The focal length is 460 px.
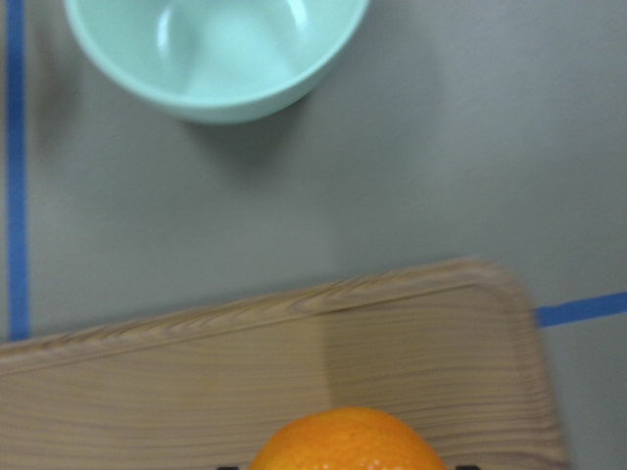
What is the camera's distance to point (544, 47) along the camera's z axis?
256 millimetres

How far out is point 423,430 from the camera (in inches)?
8.20

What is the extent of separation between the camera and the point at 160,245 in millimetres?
233

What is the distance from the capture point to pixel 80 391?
0.207 m

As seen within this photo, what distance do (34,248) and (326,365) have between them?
0.159 m

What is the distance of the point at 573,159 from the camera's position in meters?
0.243

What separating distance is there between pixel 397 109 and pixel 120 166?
0.499 ft

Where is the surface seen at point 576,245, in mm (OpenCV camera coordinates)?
(135, 4, 233)

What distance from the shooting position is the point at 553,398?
21.2 cm

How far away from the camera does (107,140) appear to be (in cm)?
24.5

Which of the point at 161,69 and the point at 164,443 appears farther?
the point at 161,69

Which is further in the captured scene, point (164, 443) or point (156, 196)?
point (156, 196)

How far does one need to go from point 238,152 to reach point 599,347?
206mm

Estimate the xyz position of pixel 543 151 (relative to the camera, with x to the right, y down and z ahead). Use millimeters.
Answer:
(123, -46, 244)

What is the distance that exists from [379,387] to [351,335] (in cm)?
2.7

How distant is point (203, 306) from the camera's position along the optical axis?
223mm

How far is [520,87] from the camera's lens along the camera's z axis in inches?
9.90

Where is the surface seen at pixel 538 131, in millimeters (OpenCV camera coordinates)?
(121, -57, 246)

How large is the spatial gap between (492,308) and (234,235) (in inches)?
5.21

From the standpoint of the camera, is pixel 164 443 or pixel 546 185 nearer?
pixel 164 443

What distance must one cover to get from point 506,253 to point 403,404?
0.092 metres
